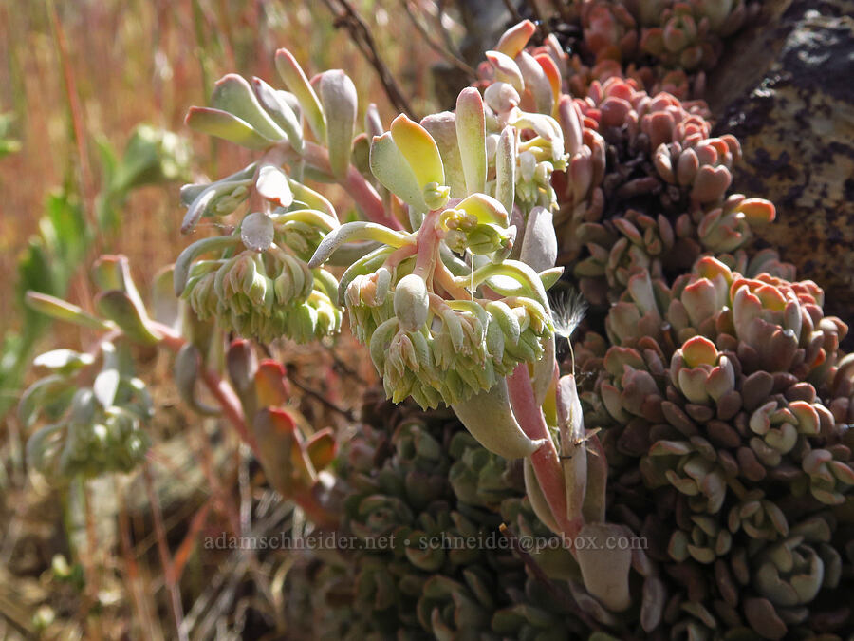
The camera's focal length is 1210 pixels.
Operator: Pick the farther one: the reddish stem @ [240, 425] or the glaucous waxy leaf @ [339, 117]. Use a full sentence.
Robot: In terms of distance to the camera, between the reddish stem @ [240, 425] and the glaucous waxy leaf @ [339, 117] the larger belongs to the reddish stem.
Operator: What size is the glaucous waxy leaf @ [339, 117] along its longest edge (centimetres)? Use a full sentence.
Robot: The overall length of the glaucous waxy leaf @ [339, 117] works out to 2.4 cm.
